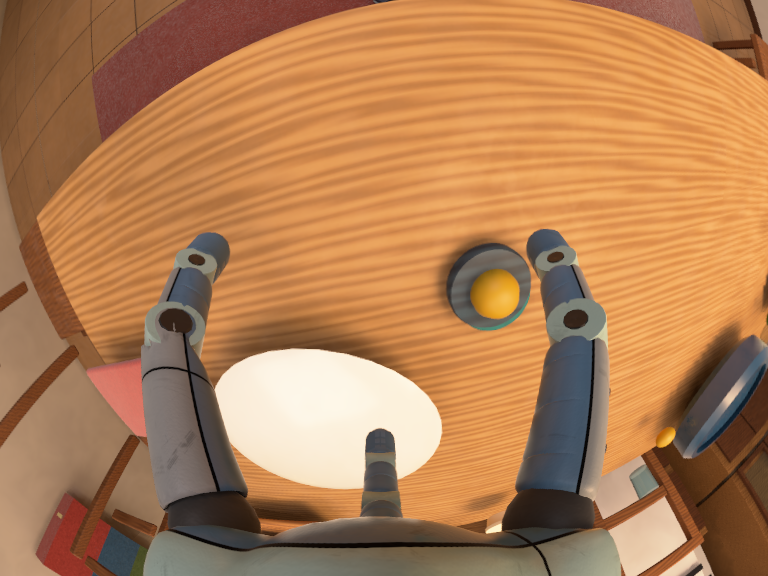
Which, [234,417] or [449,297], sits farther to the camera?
[234,417]

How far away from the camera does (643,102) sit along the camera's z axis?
0.216 meters

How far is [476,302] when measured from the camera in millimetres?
285

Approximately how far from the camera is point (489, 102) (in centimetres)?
23.6

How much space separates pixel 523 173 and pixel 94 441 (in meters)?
2.838

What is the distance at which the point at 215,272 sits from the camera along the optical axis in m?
0.099

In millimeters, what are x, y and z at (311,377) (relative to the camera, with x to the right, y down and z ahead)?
(-75, 92, 290)

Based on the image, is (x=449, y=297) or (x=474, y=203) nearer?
(x=474, y=203)

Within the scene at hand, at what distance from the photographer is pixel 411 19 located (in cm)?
19.9

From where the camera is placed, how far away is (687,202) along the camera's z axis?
10.58 inches

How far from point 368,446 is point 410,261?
0.197m

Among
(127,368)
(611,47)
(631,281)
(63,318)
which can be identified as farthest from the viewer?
(63,318)

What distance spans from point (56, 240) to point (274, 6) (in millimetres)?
984

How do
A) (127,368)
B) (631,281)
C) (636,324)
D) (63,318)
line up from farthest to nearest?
1. (63,318)
2. (636,324)
3. (631,281)
4. (127,368)

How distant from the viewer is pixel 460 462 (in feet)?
1.586

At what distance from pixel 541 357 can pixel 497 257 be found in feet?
0.636

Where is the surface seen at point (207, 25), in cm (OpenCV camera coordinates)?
(-64.8, -96.4, 64.1)

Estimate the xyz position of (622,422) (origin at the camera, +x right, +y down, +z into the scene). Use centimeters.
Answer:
(56.0, 31.6, 48.6)

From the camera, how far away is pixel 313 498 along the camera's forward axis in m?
0.549

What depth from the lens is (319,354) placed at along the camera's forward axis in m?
0.285

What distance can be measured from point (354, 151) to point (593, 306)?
0.814 ft

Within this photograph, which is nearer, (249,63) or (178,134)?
(249,63)

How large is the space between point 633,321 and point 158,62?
1620mm
